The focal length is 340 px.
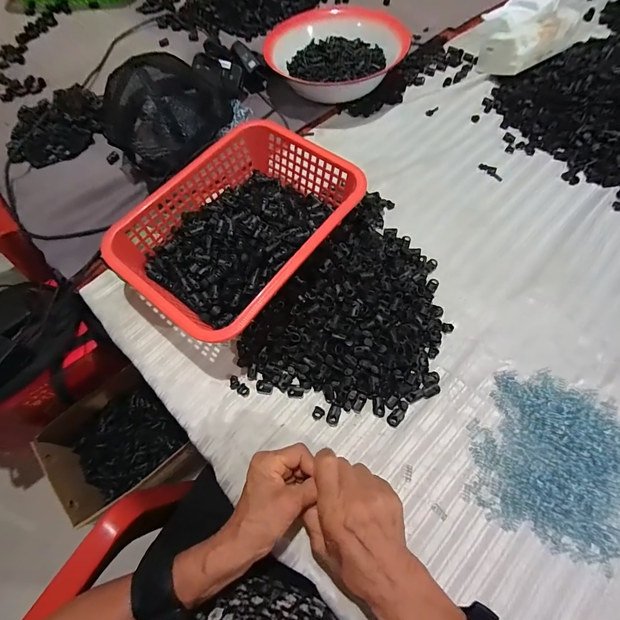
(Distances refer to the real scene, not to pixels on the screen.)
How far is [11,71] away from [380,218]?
790mm

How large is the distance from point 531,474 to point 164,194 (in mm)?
544

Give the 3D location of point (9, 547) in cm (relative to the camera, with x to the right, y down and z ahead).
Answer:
(-65.0, 51.2, 71.6)

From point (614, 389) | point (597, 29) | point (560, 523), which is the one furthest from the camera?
point (597, 29)

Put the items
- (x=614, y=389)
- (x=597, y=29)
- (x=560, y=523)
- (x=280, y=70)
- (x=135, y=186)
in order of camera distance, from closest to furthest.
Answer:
(x=560, y=523), (x=614, y=389), (x=135, y=186), (x=280, y=70), (x=597, y=29)

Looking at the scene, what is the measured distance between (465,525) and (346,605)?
0.143 meters

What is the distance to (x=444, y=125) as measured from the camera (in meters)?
0.624

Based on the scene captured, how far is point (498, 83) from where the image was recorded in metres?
0.655

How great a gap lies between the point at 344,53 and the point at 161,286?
56.9 centimetres

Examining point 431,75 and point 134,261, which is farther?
point 431,75

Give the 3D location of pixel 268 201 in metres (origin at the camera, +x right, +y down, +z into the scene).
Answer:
(-0.061, -0.158, 0.500)

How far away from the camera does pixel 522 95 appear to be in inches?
24.26

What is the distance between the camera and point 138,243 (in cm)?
44.8

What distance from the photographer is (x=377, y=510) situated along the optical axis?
284 mm

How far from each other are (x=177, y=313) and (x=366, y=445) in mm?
259

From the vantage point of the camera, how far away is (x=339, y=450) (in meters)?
0.385

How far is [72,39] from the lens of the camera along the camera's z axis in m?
0.726

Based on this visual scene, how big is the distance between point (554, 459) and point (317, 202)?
0.433 metres

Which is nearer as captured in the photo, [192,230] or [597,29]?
[192,230]

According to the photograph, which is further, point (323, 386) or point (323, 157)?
point (323, 157)

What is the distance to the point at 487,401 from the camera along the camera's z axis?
40.5cm

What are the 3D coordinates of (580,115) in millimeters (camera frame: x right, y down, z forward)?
(447, -321, 577)

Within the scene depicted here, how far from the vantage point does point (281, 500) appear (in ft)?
0.970
